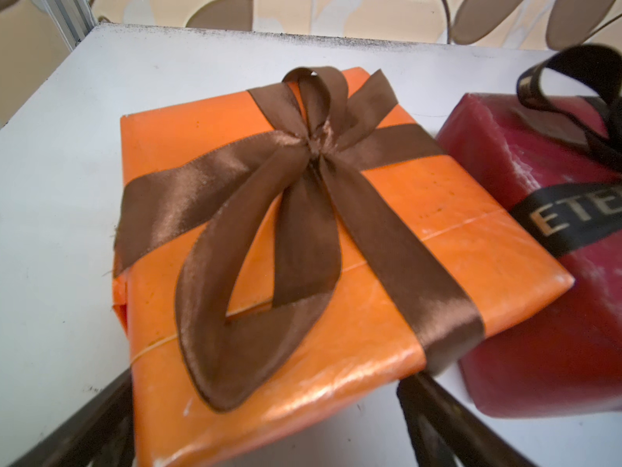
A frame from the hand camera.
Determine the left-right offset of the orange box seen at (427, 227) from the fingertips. Around 2in right.
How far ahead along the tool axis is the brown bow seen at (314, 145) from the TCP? Something like 2in.
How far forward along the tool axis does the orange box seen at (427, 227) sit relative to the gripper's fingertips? Approximately 1in.
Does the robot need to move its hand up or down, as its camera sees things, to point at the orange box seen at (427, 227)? The gripper should go up.
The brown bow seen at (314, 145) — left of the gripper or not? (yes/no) no
